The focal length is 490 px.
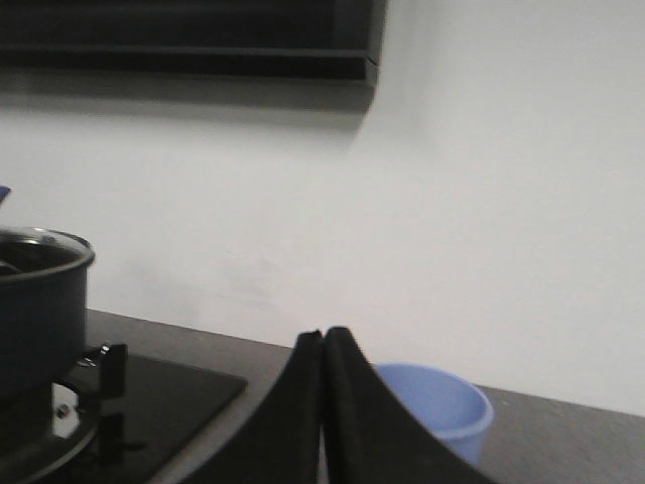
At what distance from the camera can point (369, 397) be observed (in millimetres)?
81

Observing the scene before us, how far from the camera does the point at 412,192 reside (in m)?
0.524

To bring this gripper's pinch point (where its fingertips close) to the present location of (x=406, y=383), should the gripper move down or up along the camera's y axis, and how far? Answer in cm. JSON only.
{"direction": "down", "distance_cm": 6.5}

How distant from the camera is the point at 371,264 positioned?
21.60 inches

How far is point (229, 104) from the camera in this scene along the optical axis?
0.572m

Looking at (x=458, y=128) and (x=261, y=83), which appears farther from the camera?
(x=261, y=83)

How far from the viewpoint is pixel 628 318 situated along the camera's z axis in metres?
0.475

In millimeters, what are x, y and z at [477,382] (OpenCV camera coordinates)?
(162, 162, 532)

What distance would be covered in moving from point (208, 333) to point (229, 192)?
17.9 centimetres

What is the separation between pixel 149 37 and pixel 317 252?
0.286 meters

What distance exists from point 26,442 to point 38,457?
1.4 cm

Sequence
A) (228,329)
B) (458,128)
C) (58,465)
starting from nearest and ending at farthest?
(58,465) < (458,128) < (228,329)

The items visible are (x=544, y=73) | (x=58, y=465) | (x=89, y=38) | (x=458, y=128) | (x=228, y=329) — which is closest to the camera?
(x=58, y=465)

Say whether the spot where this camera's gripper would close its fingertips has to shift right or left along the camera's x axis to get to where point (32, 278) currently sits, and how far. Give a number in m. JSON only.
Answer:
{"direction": "left", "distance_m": 0.188}

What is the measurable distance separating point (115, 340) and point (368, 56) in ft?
1.383

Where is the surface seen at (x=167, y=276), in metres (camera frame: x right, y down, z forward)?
(-0.201, 0.057, 0.626)

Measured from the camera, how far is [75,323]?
0.365 metres

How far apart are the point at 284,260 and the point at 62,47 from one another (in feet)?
1.095

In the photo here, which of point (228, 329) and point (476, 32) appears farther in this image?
point (228, 329)

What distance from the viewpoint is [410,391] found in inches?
12.26

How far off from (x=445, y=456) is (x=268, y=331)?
54.5 centimetres

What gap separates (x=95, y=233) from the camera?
25.40 inches

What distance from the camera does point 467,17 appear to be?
18.64 inches

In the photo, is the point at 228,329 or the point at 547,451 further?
the point at 228,329

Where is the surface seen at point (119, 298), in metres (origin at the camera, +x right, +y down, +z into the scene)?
(-0.272, 0.089, 0.652)

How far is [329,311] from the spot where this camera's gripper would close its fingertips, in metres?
0.456

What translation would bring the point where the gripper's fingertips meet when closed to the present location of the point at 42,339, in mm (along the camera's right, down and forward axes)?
(-189, 40, 213)
